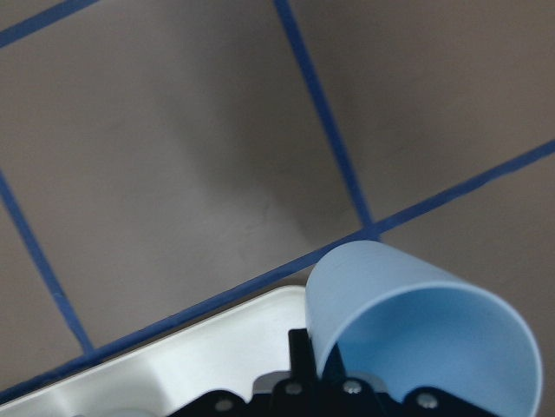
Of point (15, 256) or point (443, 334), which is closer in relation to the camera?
point (443, 334)

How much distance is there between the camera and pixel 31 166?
0.297m

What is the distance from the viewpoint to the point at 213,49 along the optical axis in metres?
0.294

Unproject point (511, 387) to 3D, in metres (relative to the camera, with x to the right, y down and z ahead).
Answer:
(0.082, 0.063, 0.143)

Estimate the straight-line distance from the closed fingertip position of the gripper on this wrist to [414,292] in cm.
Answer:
6.7

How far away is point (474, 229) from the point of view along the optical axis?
331 millimetres

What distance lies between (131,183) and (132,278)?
75 millimetres

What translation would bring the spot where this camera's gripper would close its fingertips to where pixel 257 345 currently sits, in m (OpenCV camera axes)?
(-0.030, 0.053, 0.169)

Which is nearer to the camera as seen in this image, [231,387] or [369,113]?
[369,113]

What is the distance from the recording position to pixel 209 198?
0.311 metres

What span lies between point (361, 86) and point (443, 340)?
0.656ft

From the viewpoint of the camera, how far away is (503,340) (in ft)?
0.487

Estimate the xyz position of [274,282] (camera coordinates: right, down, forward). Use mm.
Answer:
(-4, 59, 325)

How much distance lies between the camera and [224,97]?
30.0cm

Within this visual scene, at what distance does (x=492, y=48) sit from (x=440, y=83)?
48 mm

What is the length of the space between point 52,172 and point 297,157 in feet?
0.602

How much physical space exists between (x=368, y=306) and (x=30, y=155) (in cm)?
28.0

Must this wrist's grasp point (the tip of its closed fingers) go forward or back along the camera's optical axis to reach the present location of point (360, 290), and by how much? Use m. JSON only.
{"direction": "back", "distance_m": 0.021}

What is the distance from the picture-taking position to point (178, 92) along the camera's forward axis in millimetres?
297

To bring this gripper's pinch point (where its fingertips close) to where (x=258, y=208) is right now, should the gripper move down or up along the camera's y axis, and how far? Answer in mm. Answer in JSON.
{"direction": "up", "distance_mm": 59}

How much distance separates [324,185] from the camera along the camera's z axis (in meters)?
0.316

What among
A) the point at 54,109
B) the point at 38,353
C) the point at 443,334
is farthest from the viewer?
the point at 38,353

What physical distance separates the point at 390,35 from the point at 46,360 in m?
0.369

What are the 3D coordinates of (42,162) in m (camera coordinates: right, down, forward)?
(-0.176, -0.036, 0.297)

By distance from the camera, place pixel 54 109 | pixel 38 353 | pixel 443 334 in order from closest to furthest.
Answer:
pixel 443 334
pixel 54 109
pixel 38 353

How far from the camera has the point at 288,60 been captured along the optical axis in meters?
0.299
